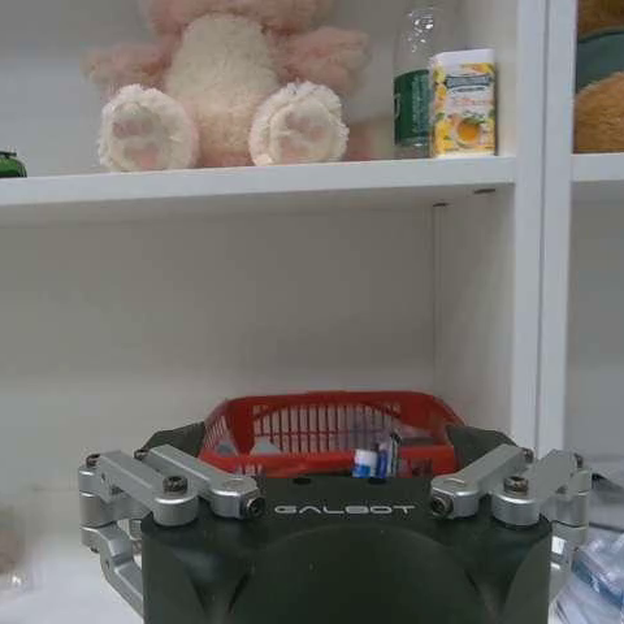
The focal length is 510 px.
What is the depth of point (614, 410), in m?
0.611
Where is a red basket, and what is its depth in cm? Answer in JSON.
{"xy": [317, 429], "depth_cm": 60.5}
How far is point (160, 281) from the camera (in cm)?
59.6
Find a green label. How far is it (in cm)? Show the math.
Position in the image: (410, 85)
Endpoints: (411, 72), (413, 138)
Apparent span = sqrt((413 - 411)^2 + (138 - 72)^2) = 66 px
Real span: about 5.4 cm
Depth = focal length * real span / apparent span = 510 * 5.4 / 66 = 41.7 cm
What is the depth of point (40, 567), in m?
0.479
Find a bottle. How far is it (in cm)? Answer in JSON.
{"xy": [421, 33], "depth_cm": 42.3}
